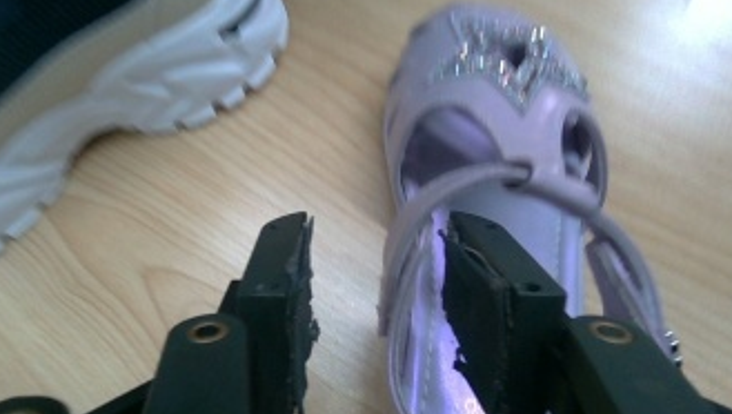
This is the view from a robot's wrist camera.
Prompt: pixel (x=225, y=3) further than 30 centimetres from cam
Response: No

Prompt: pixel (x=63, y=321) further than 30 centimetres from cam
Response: No

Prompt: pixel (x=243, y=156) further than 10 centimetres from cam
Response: Yes

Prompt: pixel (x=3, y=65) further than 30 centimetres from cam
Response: No

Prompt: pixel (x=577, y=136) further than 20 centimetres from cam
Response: No

